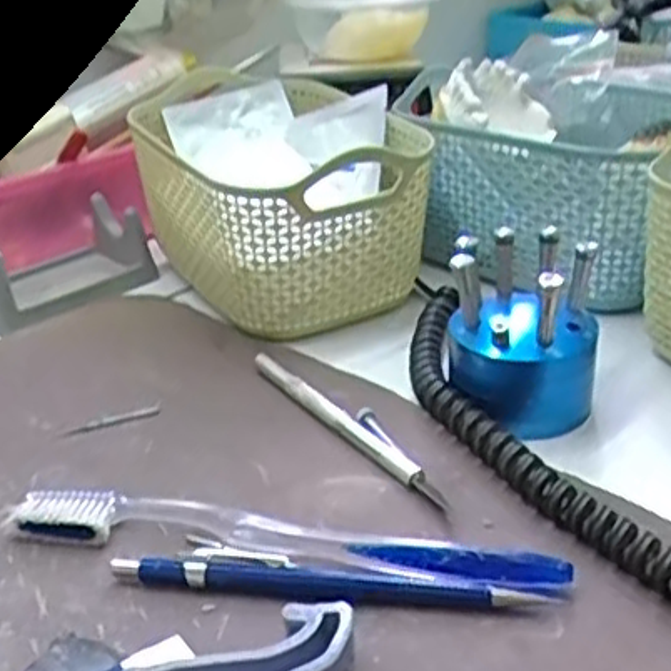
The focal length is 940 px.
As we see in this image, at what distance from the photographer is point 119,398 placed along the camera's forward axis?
406 millimetres

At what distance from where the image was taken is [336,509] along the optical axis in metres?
0.332

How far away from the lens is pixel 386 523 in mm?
324

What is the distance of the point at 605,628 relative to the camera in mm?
279

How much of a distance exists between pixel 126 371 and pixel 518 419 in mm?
178

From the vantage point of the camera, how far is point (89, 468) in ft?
1.192

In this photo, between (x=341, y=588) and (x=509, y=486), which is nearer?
(x=341, y=588)

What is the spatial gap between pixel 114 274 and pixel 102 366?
0.107 metres

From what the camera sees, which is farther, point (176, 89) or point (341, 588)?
point (176, 89)

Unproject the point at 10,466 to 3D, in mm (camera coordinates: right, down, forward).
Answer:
(-127, 51, 365)

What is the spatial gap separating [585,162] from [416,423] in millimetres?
145

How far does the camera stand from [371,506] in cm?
33.2

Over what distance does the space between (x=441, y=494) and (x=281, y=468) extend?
6.2 centimetres

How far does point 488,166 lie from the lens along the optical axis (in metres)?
0.463

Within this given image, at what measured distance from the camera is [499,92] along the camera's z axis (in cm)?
54.1

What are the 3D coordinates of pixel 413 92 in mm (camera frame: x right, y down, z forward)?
(44, -137, 536)

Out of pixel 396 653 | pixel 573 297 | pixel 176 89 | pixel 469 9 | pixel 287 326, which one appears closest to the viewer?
pixel 396 653

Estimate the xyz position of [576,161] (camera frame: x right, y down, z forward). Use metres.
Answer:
(0.109, -0.078, 0.428)

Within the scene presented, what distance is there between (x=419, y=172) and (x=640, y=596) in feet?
0.731

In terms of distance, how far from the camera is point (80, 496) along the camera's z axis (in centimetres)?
32.8

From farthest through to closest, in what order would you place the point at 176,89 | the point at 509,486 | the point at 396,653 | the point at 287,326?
the point at 176,89 > the point at 287,326 > the point at 509,486 > the point at 396,653

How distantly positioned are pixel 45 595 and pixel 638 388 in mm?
255

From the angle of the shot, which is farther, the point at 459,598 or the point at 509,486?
the point at 509,486
